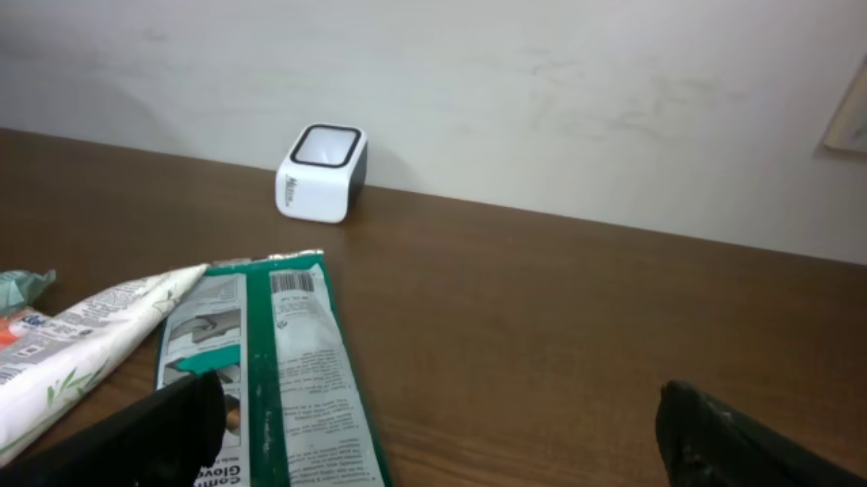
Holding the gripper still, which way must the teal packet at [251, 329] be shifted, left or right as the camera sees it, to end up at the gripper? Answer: Right
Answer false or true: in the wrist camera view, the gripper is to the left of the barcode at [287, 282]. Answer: False
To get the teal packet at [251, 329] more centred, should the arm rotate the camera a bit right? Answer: No
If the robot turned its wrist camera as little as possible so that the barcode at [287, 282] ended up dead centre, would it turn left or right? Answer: Left
